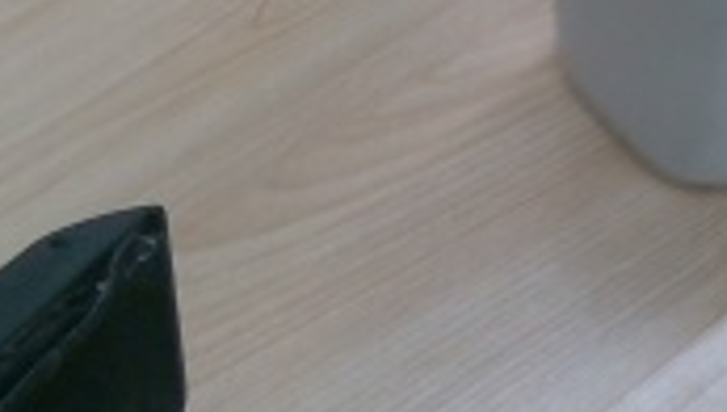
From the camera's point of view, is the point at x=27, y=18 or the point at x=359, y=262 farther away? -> the point at x=27, y=18
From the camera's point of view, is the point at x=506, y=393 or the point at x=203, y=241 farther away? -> the point at x=203, y=241
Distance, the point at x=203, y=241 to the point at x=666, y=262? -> 12.0 cm
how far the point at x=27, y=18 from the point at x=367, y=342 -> 15.6 cm
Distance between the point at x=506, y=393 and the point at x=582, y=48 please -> 8.6 cm
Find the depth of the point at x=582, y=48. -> 22.1 cm
